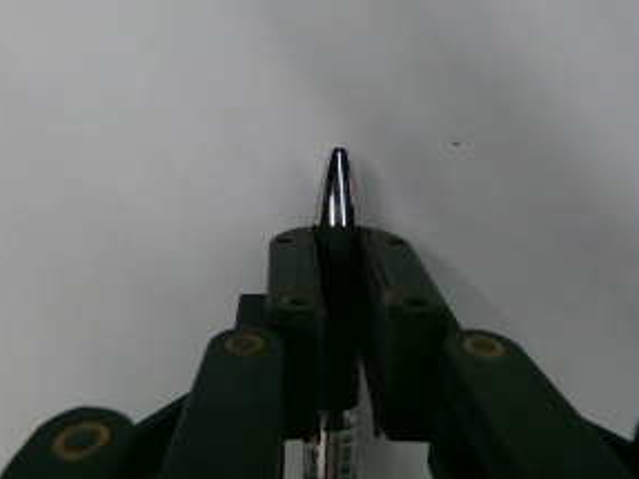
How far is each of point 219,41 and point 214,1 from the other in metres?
0.01

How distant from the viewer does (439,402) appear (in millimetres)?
74

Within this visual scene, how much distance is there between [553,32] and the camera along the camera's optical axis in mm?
120

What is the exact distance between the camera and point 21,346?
0.385 ft

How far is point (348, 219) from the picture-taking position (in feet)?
0.32

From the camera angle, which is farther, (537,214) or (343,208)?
(537,214)

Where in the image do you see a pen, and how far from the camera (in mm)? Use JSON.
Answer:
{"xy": [337, 192], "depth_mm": 103}

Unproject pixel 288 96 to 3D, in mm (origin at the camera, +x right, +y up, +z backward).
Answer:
(-8, 35, -118)

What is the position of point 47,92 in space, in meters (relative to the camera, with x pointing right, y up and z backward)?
(-0.069, 0.037, -0.117)

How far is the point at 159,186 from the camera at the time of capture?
118mm

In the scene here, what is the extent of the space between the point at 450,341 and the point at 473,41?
0.267 feet

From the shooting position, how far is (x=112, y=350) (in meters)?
0.12

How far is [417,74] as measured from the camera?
0.12m

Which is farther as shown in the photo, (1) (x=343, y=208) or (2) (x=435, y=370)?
(1) (x=343, y=208)

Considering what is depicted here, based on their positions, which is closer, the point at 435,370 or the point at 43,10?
the point at 435,370

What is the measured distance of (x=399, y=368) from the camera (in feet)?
0.24

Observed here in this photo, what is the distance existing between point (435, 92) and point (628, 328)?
0.07 metres

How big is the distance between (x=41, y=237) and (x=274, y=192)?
60 mm
